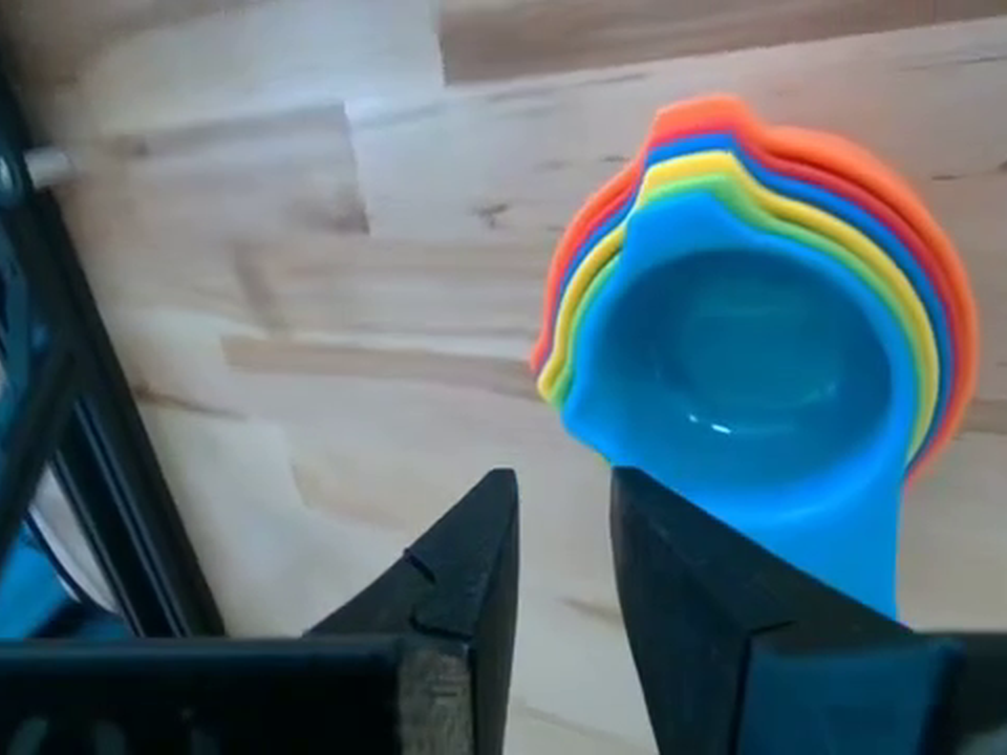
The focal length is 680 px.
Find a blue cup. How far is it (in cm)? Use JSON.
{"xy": [741, 395], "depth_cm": 14.4}
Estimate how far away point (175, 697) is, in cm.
3.5
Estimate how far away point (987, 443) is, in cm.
17.7
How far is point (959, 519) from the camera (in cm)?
18.8
